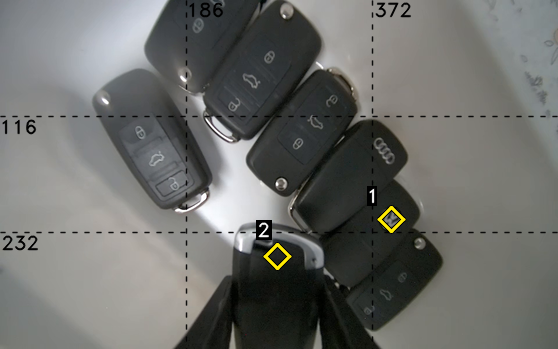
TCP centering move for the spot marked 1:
right 6.5 cm, up 1.7 cm
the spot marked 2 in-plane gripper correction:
right 0.0 cm, up 2.1 cm
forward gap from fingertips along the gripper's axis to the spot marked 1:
2.7 cm
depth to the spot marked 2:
8.4 cm
